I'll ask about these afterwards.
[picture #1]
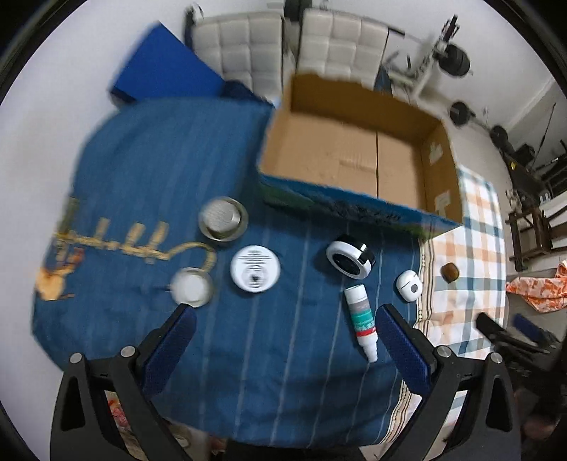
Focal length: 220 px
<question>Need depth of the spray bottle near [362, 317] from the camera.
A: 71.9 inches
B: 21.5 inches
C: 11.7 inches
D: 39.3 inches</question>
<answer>C: 11.7 inches</answer>
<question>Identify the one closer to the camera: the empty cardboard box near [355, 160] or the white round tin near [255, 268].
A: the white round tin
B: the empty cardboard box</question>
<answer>A: the white round tin</answer>
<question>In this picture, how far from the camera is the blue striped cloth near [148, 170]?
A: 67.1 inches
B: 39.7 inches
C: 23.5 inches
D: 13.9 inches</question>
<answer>D: 13.9 inches</answer>
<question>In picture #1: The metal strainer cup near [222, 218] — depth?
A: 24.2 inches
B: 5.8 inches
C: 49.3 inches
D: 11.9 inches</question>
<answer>D: 11.9 inches</answer>
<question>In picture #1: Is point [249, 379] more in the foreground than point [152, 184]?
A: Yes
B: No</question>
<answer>A: Yes</answer>
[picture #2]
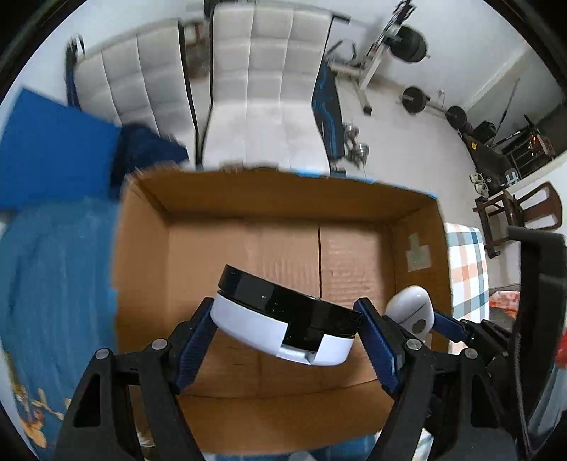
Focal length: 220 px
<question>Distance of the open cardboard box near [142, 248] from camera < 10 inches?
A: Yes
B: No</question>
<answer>A: Yes</answer>
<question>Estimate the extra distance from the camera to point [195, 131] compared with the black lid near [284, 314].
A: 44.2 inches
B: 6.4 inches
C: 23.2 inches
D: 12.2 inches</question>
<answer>C: 23.2 inches</answer>
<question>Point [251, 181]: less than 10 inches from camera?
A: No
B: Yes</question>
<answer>B: Yes</answer>
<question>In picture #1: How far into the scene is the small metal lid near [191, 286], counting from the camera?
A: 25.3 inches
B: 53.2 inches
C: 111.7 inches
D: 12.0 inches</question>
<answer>D: 12.0 inches</answer>
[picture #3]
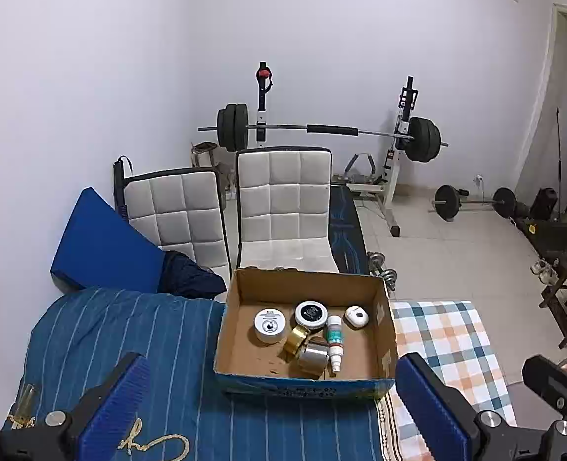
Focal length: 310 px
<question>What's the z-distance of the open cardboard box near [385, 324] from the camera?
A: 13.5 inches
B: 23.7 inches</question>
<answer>B: 23.7 inches</answer>
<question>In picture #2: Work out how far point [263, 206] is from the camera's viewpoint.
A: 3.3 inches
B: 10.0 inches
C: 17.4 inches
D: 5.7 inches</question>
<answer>B: 10.0 inches</answer>
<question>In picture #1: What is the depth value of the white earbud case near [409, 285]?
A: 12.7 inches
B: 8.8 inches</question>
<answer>A: 12.7 inches</answer>
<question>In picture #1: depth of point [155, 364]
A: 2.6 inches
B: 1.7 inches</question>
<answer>A: 2.6 inches</answer>
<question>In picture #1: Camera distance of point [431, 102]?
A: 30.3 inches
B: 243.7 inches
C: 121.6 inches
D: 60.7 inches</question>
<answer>D: 60.7 inches</answer>
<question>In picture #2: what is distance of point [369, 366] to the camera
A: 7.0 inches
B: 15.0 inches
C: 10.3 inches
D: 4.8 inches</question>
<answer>C: 10.3 inches</answer>
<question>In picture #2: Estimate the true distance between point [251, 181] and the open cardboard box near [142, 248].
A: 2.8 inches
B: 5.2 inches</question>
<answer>B: 5.2 inches</answer>
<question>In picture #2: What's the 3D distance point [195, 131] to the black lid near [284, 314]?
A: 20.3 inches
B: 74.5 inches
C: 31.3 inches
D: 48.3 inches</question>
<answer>C: 31.3 inches</answer>
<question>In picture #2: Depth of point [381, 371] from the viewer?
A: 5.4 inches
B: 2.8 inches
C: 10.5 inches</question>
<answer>B: 2.8 inches</answer>
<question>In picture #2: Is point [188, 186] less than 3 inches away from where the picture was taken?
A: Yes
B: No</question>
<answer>B: No</answer>
